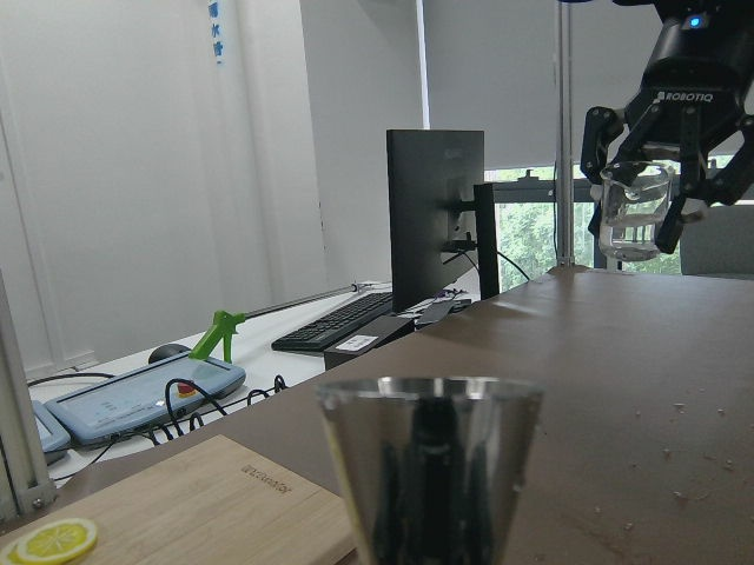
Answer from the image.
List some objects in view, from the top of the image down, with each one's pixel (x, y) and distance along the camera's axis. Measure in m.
black computer monitor: [432, 174], 1.047 m
green clamp: [224, 324], 1.135 m
black box: [382, 330], 1.099 m
black keyboard: [325, 331], 1.253 m
black computer mouse: [163, 352], 1.191 m
silver metal cup: [430, 470], 0.151 m
wooden cutting board: [217, 500], 0.487 m
yellow lemon slice: [59, 542], 0.432 m

